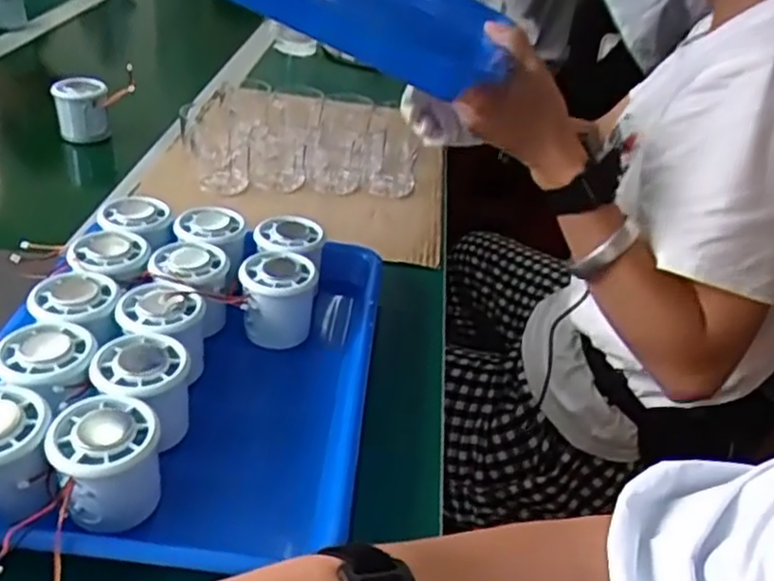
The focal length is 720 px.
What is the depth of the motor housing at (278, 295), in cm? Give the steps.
Edge pixels: (278, 251), (278, 350)
Actual size ~ 7.6 cm
Size in the image = 350 - 251 = 99 px
Distance = focal length * actual size / size in the image = 720 * 7.6 / 99 = 55.3 cm
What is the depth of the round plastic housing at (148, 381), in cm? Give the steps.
Edge pixels: (158, 334), (159, 451)
Actual size ~ 7.3 cm
Size in the image = sqrt((159 - 158)**2 + (451 - 334)**2) = 117 px
Distance = focal length * actual size / size in the image = 720 * 7.3 / 117 = 44.9 cm
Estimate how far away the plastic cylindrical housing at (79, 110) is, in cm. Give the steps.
Edge pixels: (79, 76), (79, 144)
Actual size ~ 7.9 cm
Size in the image = 144 - 76 = 68 px
Distance = focal length * actual size / size in the image = 720 * 7.9 / 68 = 83.6 cm
